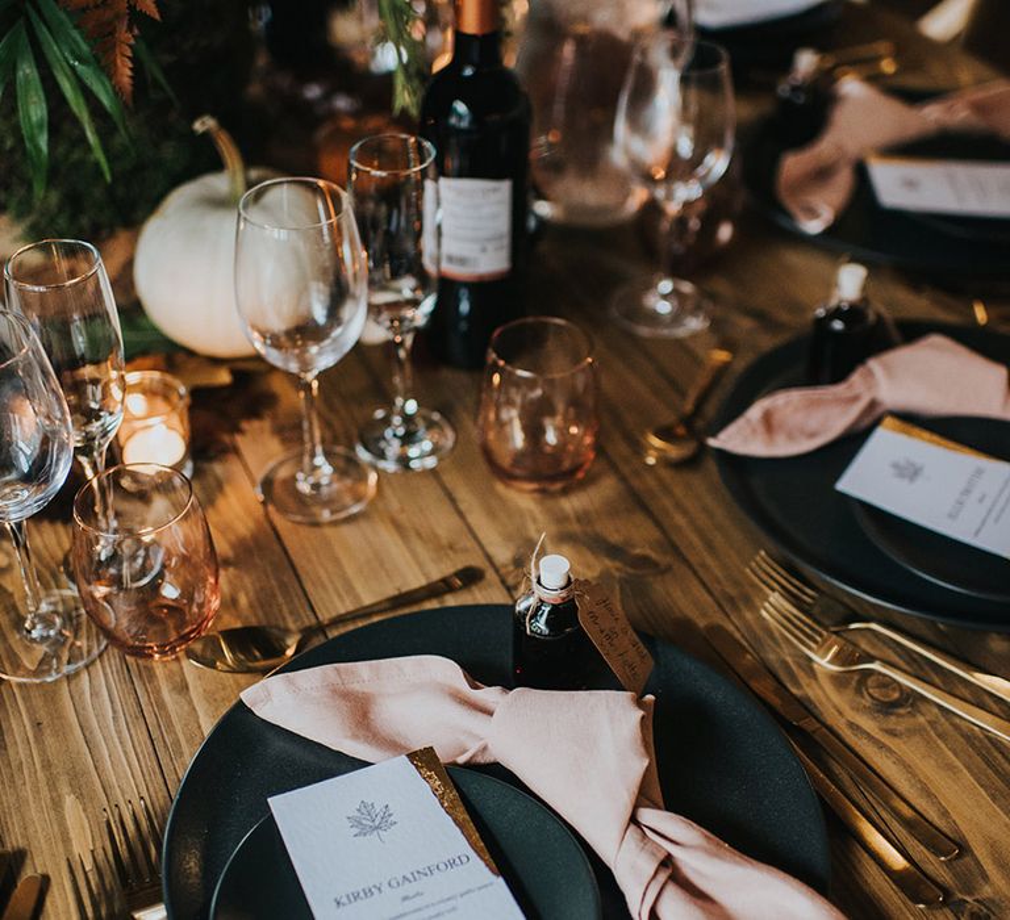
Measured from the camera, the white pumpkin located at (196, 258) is 101.5 cm away.
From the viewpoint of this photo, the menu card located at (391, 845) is 73.0 cm away.
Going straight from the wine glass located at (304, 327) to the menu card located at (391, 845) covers 29.9 cm.
